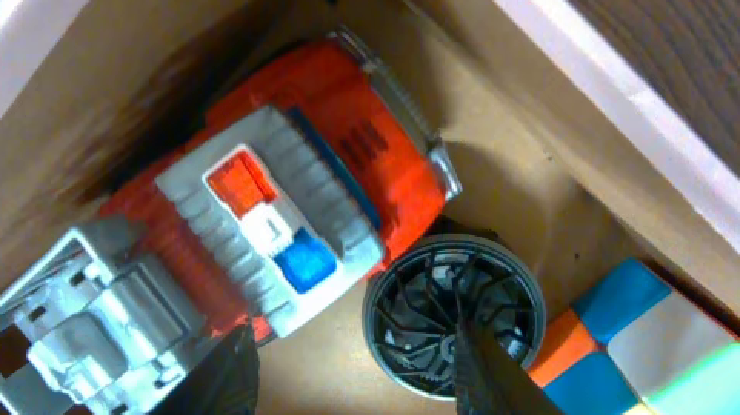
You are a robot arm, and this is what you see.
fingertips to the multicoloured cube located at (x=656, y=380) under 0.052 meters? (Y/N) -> N
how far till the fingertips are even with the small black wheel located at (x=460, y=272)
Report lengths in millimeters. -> Around 43 millimeters
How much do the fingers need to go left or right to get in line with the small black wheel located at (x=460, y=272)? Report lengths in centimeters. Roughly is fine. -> 3 centimeters right
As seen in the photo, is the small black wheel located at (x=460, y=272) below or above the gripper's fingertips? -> Above
